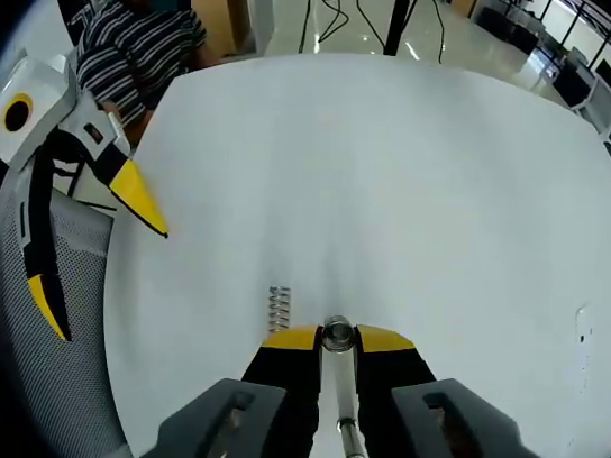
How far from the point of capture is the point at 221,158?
0.238m

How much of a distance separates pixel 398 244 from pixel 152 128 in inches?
14.00

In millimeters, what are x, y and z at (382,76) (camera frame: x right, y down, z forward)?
(107, -225, 285)

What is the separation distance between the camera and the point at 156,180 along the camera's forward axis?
23.5 cm

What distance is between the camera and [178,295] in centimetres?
18.3

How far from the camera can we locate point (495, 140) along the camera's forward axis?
237mm

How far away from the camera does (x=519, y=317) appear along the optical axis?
0.154m

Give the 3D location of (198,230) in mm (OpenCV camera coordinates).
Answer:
(-100, 1, 207)

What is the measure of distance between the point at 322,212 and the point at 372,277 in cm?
7.0

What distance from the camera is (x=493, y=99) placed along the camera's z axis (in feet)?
0.876

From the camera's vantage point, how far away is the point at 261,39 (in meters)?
1.437

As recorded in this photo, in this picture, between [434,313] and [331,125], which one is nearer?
[434,313]

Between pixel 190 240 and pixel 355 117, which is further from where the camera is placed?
pixel 355 117

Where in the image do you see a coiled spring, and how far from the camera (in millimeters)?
[337,335], 119 millimeters

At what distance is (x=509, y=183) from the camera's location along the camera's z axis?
214 mm

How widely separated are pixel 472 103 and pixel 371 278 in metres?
0.318

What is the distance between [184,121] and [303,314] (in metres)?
0.284

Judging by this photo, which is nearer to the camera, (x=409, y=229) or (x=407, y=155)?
(x=409, y=229)
